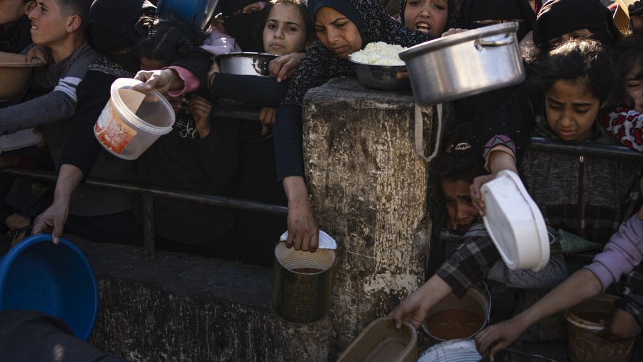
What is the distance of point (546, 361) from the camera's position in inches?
99.3

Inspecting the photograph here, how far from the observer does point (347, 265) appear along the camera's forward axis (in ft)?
8.92

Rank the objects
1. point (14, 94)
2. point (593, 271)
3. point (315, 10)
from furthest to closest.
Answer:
point (14, 94) > point (315, 10) > point (593, 271)

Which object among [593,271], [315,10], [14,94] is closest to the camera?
[593,271]

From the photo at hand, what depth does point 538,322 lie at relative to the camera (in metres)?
2.58

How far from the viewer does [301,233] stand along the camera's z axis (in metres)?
2.60

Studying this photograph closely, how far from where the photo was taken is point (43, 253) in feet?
9.94

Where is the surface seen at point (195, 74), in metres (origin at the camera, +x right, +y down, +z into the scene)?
(-0.55, -0.47, 2.99)

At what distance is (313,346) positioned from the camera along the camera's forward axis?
2.85 meters

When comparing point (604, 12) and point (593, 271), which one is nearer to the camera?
point (593, 271)

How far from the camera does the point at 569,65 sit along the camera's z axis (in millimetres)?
2524

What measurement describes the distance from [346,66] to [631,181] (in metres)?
1.24

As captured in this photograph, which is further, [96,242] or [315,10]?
[96,242]

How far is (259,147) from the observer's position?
3209 mm

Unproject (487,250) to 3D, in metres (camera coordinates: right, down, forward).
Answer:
(0.59, 0.25, 2.42)

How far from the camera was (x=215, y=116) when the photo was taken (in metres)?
3.03

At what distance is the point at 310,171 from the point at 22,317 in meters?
1.16

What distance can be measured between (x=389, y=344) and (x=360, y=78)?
1.02 metres

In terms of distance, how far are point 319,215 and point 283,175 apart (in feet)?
0.70

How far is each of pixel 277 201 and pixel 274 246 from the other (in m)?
0.24

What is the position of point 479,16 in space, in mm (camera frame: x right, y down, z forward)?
(820, -851, 3500)

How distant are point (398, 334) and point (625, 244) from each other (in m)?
0.87

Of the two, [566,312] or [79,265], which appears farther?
[79,265]
